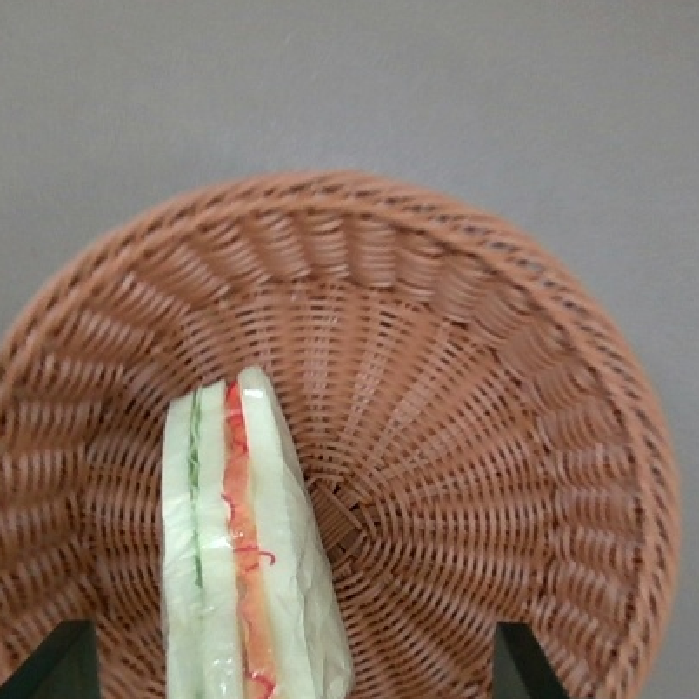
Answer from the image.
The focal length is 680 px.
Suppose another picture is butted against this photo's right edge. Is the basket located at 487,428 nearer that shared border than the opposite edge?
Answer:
yes
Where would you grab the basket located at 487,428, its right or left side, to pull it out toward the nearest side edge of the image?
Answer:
right
